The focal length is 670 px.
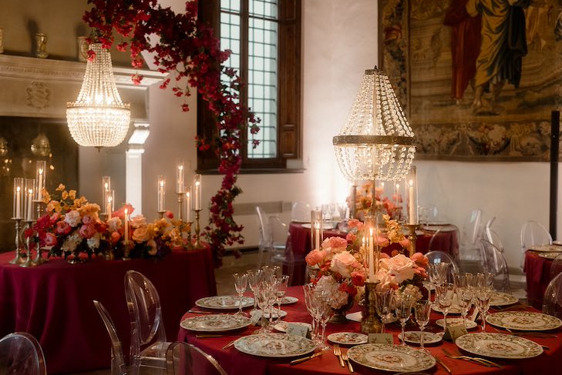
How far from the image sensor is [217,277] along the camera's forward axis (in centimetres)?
841

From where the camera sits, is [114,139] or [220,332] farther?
[114,139]

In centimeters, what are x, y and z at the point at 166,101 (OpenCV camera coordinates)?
(-148, -112, 863)

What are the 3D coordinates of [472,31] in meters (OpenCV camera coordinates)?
(2.50, -2.03, 8.77)

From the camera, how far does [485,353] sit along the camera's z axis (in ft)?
8.90

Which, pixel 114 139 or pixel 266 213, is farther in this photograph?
pixel 266 213

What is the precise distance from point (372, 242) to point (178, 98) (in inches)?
242

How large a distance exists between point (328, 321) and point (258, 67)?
7317 millimetres

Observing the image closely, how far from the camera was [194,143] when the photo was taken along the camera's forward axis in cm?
891

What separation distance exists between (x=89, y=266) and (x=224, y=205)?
2444mm

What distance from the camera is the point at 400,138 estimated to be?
10.2 ft

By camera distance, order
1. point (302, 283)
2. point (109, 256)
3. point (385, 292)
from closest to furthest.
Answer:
point (385, 292), point (109, 256), point (302, 283)

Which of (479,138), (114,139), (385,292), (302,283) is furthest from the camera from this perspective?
(479,138)

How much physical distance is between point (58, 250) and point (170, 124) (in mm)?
4016

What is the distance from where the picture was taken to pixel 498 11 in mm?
8456

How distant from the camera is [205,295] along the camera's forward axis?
5.41 meters

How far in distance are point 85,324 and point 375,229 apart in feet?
8.63

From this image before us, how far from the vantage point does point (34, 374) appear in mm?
2497

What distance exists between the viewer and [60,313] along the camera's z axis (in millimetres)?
4741

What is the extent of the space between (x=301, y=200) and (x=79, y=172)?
3.84 meters

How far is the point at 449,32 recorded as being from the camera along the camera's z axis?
9052 mm

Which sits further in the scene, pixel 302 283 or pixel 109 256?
pixel 302 283

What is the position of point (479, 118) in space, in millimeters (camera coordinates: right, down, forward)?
(2564, -895, 8673)
